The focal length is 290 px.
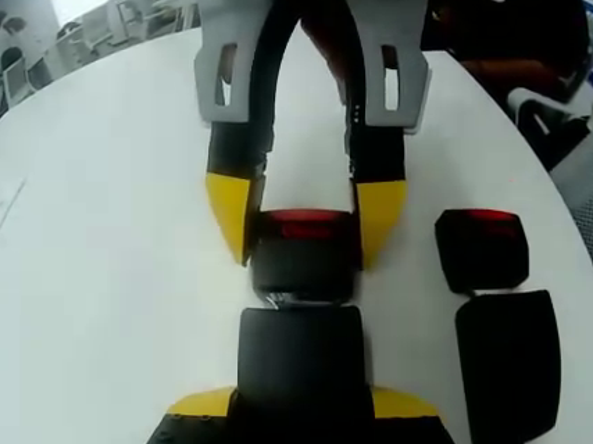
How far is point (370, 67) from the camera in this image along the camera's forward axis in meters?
0.102

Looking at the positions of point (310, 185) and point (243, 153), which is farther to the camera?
point (310, 185)

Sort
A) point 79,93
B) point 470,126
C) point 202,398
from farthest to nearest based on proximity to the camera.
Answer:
1. point 79,93
2. point 470,126
3. point 202,398

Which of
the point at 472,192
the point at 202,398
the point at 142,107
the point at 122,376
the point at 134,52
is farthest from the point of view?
the point at 134,52

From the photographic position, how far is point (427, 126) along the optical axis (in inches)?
9.28

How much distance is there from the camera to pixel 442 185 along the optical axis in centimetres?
19.3

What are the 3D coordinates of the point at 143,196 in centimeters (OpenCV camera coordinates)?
(-11.2, -2.1, 19.7)

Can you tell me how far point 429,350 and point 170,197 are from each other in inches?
7.39

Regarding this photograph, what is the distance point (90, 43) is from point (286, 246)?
154.85 inches

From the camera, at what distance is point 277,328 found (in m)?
0.104

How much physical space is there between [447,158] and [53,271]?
315 mm

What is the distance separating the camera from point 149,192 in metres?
0.199

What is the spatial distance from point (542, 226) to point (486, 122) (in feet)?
0.433

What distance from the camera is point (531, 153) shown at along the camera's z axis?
0.730ft

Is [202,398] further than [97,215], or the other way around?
[97,215]

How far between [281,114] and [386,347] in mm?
204

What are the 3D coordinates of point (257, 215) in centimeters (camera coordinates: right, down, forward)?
(-1.9, -0.3, 14.3)

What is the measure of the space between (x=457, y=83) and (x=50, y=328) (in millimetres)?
462

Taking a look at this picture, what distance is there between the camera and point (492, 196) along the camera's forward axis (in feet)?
0.613

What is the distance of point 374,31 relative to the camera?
9.5 cm

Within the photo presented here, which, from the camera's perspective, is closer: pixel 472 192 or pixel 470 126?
pixel 472 192

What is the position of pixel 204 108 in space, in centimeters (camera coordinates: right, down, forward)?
(-4.0, -5.1, 12.0)

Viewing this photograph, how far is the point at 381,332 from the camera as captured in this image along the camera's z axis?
0.134m
